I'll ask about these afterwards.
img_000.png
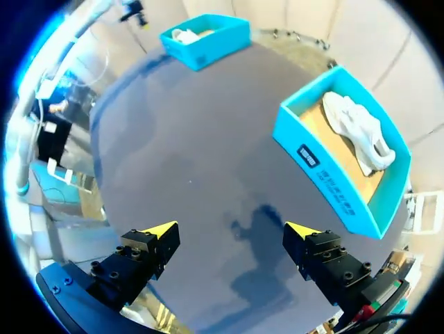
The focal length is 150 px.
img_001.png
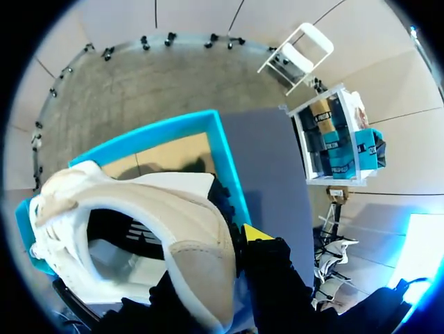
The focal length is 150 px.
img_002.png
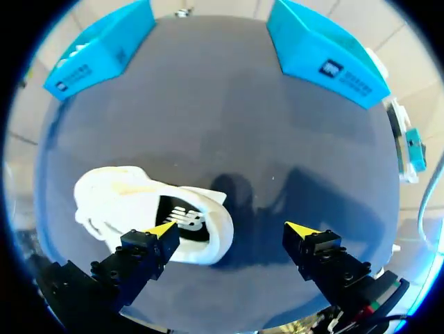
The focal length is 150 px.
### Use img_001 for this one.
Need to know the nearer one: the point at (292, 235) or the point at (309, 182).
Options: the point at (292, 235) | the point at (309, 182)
the point at (292, 235)

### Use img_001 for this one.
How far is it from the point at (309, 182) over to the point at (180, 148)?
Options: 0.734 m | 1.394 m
1.394 m

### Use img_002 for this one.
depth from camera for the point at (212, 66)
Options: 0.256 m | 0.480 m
0.256 m

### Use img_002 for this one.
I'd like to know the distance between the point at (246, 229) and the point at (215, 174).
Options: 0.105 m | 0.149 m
0.105 m

